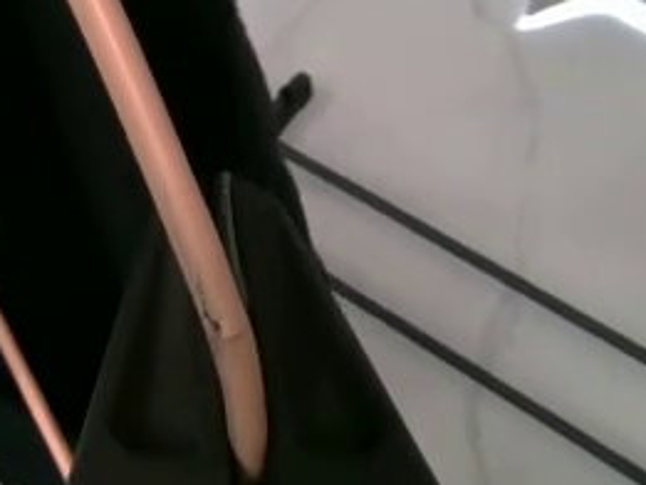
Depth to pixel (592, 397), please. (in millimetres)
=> 1124 mm
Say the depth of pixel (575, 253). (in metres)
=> 1.209 m
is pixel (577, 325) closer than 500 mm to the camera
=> No
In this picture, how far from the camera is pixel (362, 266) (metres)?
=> 1.197 m
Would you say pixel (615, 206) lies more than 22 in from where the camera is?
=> Yes
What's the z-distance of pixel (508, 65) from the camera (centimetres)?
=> 133.8 cm
